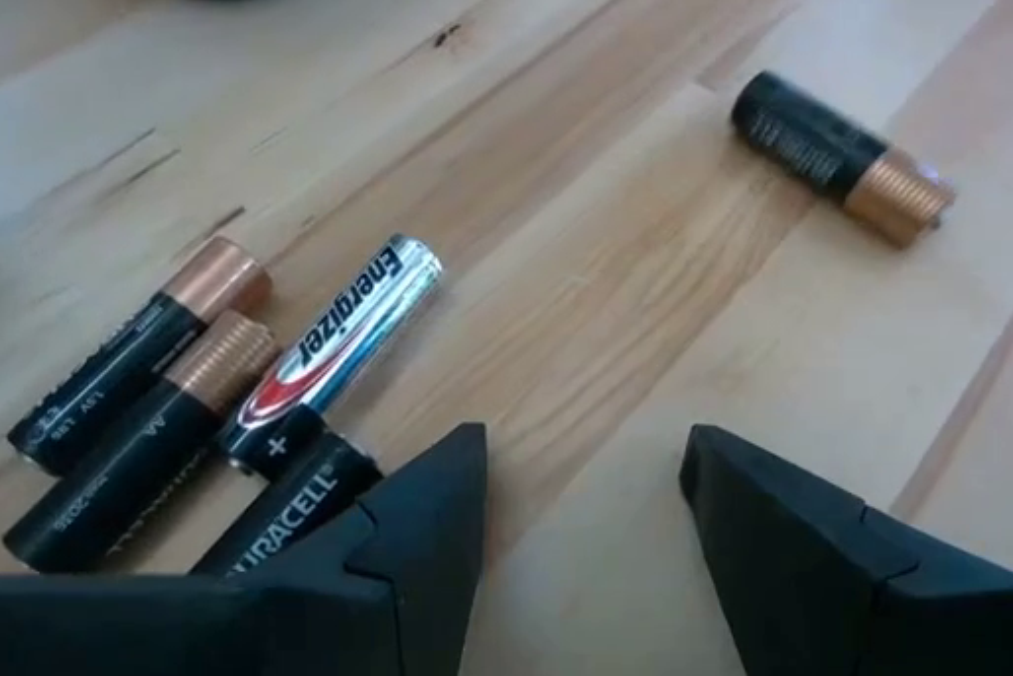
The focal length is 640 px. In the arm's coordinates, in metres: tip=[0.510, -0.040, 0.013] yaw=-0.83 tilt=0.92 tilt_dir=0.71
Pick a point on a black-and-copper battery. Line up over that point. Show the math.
Black-and-copper battery: at (840, 154)
Going straight down, the gripper lands at: (592, 461)
Offset right in the picture ≈ 0.053 m
Offset up in the picture ≈ 0.060 m
Picture right, in the arm's axes = (cos(yaw), sin(yaw)) = (cos(-0.83), sin(-0.83)) = (0.675, -0.738)
Picture up, in the arm's axes = (-sin(yaw), cos(yaw)) = (0.738, 0.675)
Move = offset right × picture right + offset up × picture up = 0.053 × (0.675, -0.738) + 0.060 × (0.738, 0.675) = (0.080, 0.001) m
Target = tip + move = (0.510, -0.040) + (0.080, 0.001) = (0.590, -0.039) m
Length of the move = √(0.080² + 0.001²) = 0.080 m
Lined up already (within 0.02 m)? 0.080 ≥ 0.02, so no
